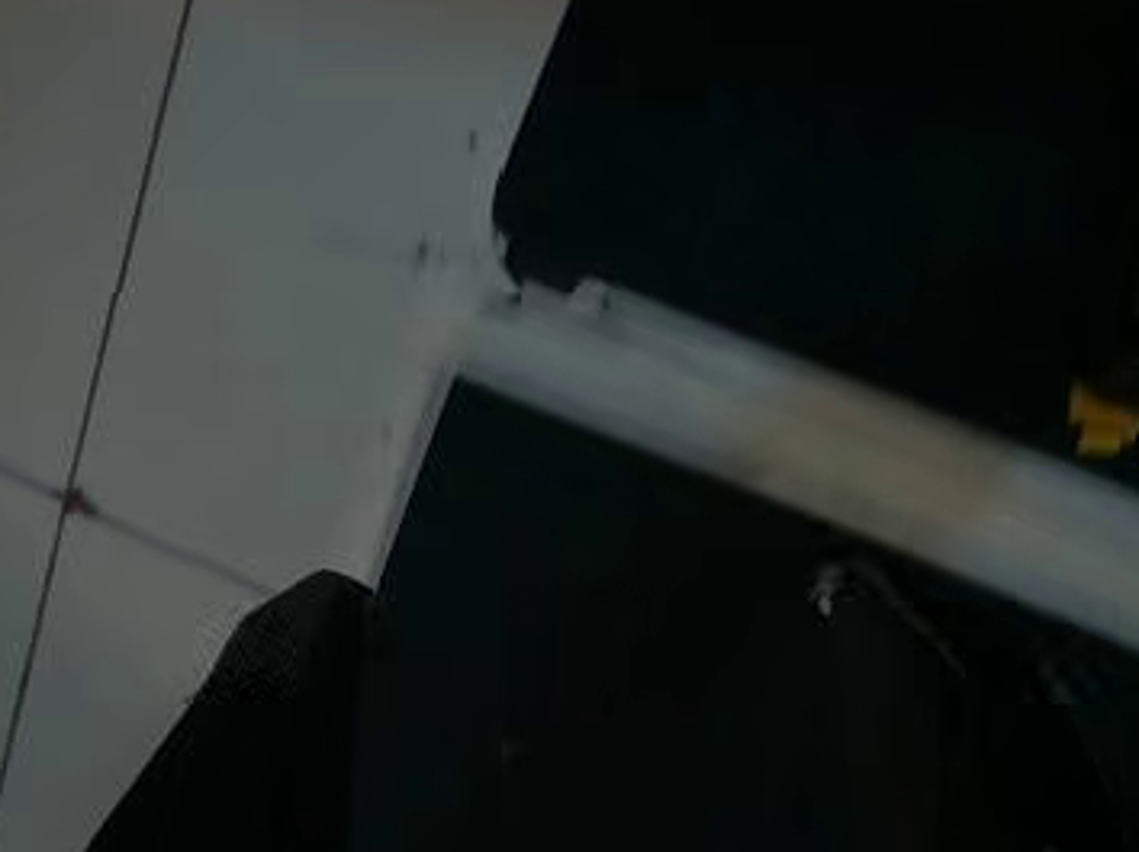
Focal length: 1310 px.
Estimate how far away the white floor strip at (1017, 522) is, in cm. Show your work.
Real size ≈ 6.9 cm
Edge pixels: (992, 586), (1043, 457)
Apparent size = √((1043 − 992)² + (586 − 457)²) = 139 px
Distance from the camera = focal length × real size / apparent size = 1310 × 6.9 / 139 = 65.0 cm
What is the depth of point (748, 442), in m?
0.65
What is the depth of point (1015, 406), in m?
0.61
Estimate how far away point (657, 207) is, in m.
0.63
